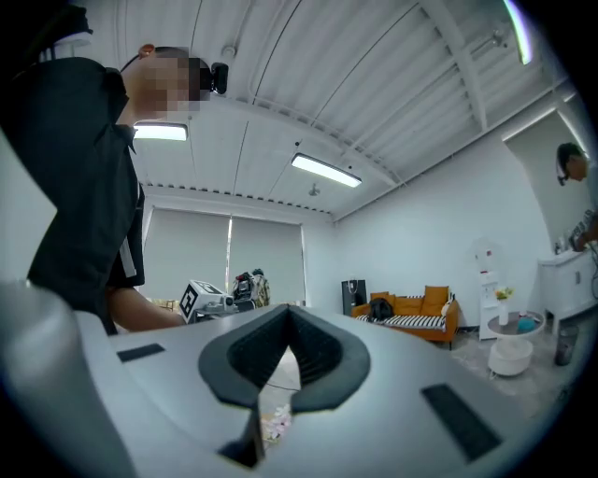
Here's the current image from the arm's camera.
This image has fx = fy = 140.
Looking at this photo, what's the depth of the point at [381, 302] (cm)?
It's about 208.0cm away.
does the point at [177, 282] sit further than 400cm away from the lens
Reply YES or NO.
NO
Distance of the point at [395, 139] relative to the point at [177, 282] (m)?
The distance is about 4.582m.
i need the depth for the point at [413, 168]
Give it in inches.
79.3in from the camera.
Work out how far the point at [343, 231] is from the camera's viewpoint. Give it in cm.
383.3cm, roughly.
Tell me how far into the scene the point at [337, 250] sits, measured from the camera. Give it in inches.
Roughly 155.5in.
